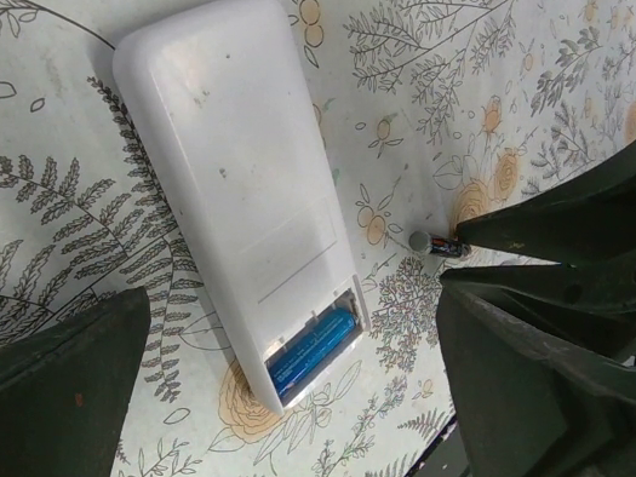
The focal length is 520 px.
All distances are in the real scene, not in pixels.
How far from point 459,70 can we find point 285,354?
15.7cm

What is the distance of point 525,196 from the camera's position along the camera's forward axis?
32.1 cm

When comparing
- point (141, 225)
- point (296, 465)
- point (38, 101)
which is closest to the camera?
point (38, 101)

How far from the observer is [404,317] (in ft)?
0.819

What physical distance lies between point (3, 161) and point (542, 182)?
0.305 metres

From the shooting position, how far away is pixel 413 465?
0.282 metres

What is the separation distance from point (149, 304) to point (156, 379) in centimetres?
2.5

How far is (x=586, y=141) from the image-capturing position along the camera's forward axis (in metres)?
0.377

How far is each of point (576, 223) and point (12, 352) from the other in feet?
0.681

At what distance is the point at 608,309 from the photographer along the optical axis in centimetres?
17.3

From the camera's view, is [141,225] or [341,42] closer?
[141,225]

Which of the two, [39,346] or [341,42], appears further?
[341,42]

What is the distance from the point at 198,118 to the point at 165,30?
0.073 ft

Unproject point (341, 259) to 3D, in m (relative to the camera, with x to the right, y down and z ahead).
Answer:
(0.008, 0.007, 0.184)

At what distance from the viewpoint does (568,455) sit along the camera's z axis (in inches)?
3.12

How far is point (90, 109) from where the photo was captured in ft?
0.434

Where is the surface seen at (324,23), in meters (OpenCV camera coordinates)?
(0.002, -0.076, 0.184)

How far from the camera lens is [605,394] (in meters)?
0.075

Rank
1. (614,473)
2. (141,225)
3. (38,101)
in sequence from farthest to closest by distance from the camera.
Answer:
(141,225) → (38,101) → (614,473)

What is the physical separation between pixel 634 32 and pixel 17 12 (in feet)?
1.449

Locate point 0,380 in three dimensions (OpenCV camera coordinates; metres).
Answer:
(-0.049, 0.022, 0.078)

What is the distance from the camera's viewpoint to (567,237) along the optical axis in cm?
22.8
